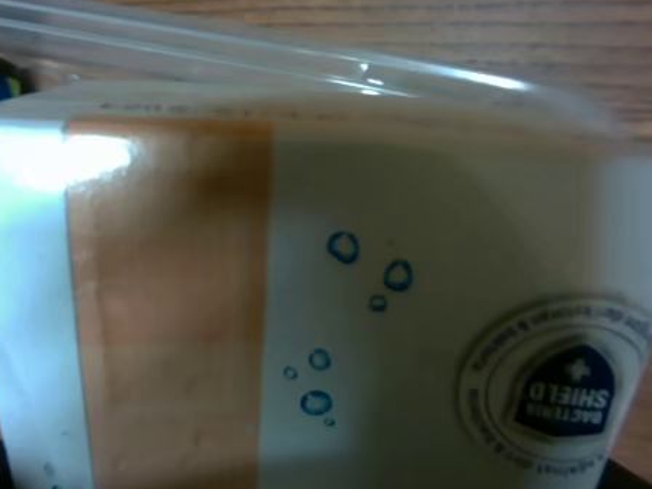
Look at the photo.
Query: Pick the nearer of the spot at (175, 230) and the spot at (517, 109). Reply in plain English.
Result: The closer one is the spot at (175, 230).
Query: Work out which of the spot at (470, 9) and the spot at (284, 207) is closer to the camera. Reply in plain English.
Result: The spot at (284, 207), by the look of it.
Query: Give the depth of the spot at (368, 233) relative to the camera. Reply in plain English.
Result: Roughly 4.9 cm.
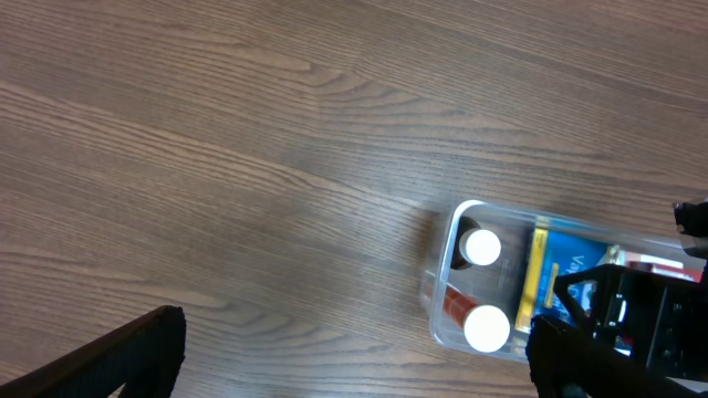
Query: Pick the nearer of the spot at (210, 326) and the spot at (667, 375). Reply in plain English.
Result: The closer one is the spot at (667, 375).
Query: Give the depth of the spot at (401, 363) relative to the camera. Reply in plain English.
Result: Roughly 40.0 cm.
